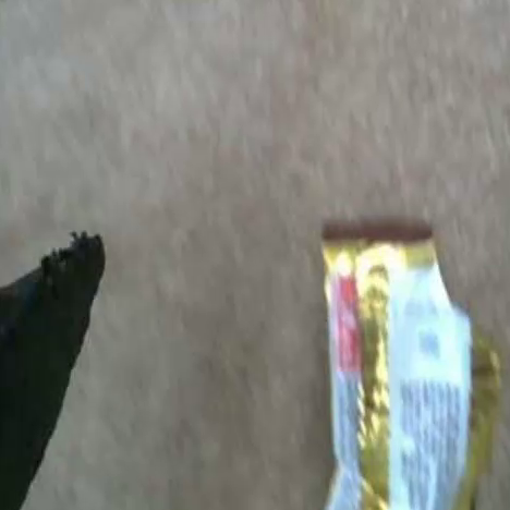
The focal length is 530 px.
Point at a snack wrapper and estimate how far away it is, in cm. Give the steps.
Pixel: (403, 409)
Opposite edges: (331, 408), (491, 418)
Apparent span = √((491 − 331)² + (418 − 408)²) = 160 px
Physical span ≈ 7.3 cm
Distance from the camera = focal length × physical span / apparent span = 530 × 7.3 / 160 = 24.2 cm
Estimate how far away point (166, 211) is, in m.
0.324
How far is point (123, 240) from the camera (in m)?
0.326
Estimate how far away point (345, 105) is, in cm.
31.5
